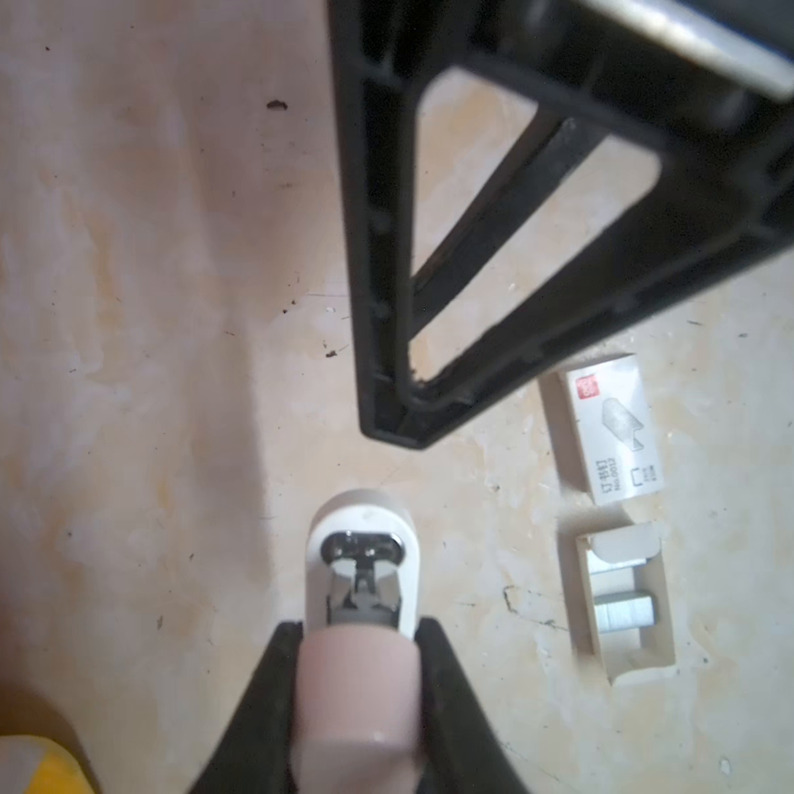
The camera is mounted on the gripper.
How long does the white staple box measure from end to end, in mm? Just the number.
54
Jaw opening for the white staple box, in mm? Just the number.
30
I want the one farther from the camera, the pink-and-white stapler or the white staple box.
white staple box
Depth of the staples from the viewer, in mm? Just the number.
197
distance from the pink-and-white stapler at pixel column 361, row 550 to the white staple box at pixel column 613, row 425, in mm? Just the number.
139
